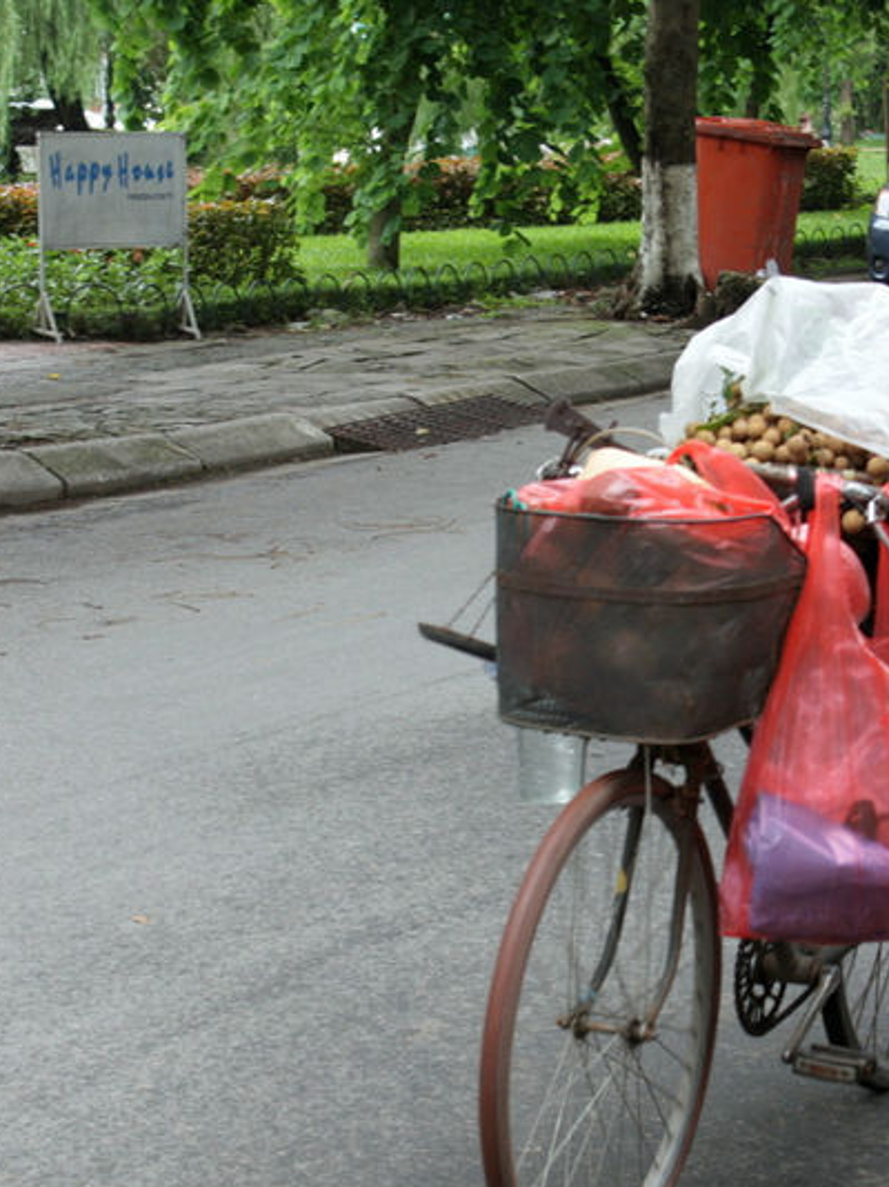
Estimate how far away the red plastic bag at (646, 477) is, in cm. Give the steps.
Edges: (508, 497), (778, 501)
True size ≈ 37.8 cm
Apparent size = √((778 - 508)² + (501 - 497)²) = 270 px
Focal length ≈ 2290 px
Distance = focal length · true size / apparent size = 2290 · 37.8 / 270 = 320.6 cm
